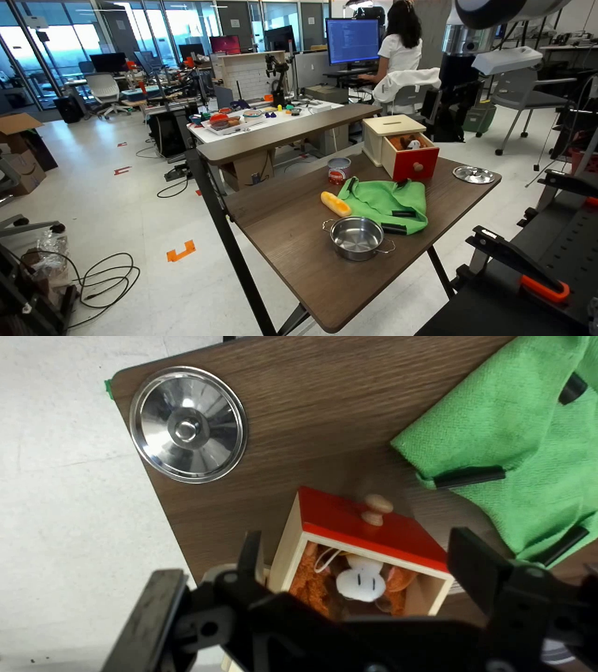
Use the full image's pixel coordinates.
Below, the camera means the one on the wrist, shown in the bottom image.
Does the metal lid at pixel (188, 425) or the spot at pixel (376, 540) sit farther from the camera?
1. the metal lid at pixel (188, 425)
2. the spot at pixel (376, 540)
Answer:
1
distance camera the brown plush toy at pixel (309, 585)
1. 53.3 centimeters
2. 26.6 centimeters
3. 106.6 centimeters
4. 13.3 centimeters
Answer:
2
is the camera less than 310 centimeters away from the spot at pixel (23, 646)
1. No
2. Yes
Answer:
2
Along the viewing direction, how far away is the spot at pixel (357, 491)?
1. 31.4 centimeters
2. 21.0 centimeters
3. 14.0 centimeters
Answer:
1
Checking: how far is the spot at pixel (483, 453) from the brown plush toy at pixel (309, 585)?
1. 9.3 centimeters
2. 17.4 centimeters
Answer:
2
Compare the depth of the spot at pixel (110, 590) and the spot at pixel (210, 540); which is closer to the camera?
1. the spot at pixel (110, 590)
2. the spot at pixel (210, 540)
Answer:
2
